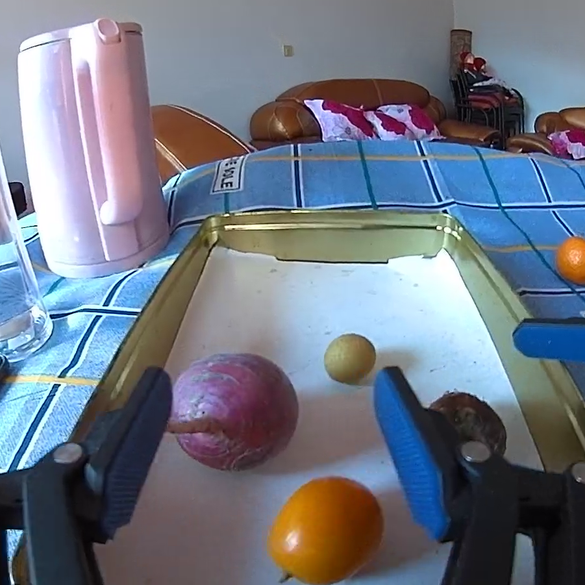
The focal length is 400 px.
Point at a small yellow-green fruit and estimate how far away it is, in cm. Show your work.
Location: (348, 355)
Edges: (338, 381), (361, 335)
Size in pixels = sqrt((361 - 338)^2 + (381 - 335)^2) = 51 px
Physical size: about 2.6 cm
Distance = focal length * physical size / size in pixels = 400 * 2.6 / 51 = 20.4 cm
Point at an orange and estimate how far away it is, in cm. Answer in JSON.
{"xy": [327, 531], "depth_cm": 9.7}
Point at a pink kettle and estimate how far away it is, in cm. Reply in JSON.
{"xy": [63, 79], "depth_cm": 26.1}
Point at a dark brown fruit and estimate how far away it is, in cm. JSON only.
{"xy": [468, 413], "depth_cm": 14.1}
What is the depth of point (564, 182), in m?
0.397
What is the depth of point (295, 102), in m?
2.549
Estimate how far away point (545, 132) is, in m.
2.950
